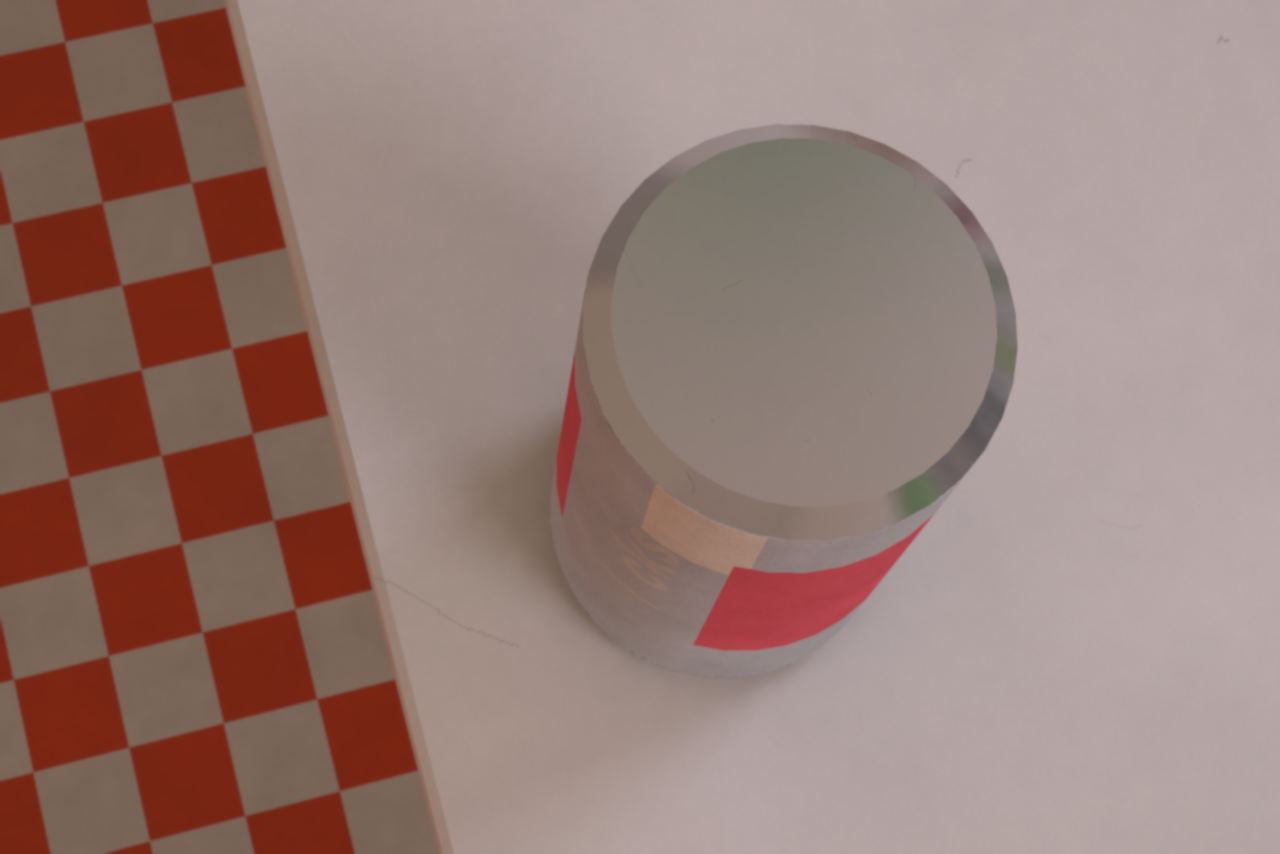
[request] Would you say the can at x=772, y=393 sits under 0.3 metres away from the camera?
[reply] no
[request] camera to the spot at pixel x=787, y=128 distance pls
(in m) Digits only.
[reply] 0.372
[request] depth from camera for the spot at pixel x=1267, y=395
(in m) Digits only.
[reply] 0.494
